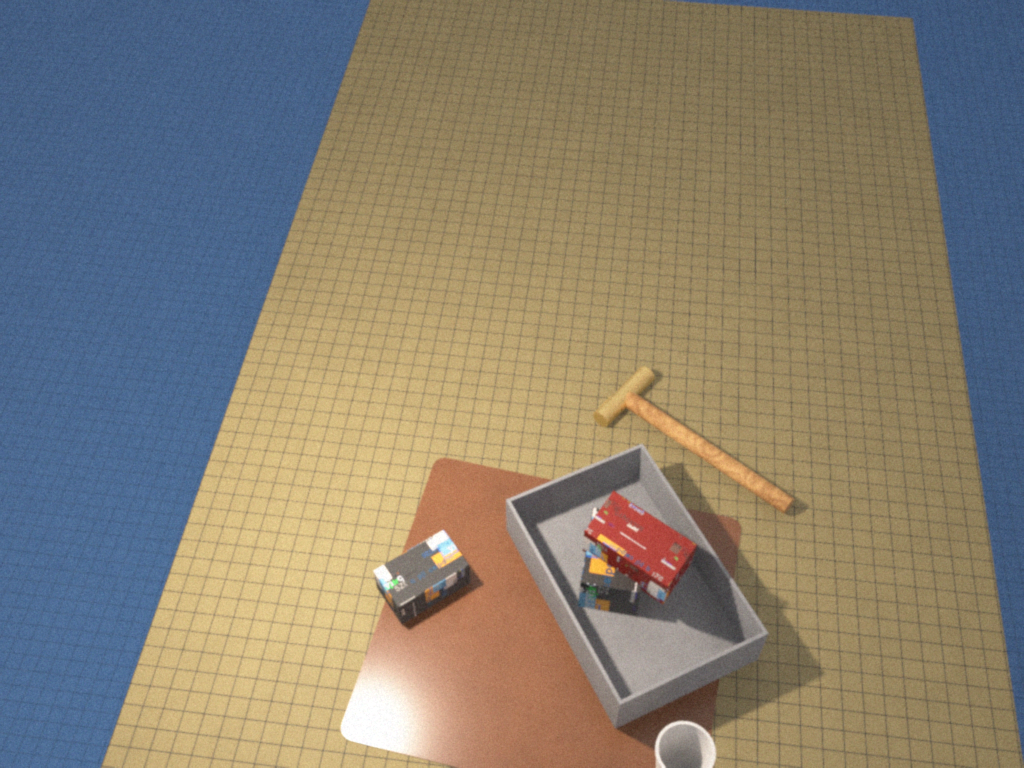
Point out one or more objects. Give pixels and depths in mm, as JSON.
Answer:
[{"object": "hammer", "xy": [686, 438], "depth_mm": 1546}]

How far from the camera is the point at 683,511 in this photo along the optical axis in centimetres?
141.4

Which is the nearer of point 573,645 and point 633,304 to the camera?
point 573,645

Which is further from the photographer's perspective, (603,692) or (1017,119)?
(1017,119)

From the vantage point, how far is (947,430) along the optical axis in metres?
1.580

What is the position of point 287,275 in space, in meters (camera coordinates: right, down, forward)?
(-0.356, -0.172, 1.767)

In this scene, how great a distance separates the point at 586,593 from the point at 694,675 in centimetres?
16.5

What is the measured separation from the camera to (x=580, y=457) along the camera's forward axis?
61.23 inches

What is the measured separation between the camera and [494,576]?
144.2cm

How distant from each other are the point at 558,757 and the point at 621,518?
0.943 feet

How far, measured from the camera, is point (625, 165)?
1920 millimetres

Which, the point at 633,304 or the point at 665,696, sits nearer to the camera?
the point at 665,696

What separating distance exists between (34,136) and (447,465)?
2.043 metres

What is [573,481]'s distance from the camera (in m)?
1.460

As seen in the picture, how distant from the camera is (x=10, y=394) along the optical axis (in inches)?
97.54

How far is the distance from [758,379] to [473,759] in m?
0.691

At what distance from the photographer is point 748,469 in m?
1.514

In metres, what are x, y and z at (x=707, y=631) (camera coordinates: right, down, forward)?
(0.244, 0.309, 1.391)
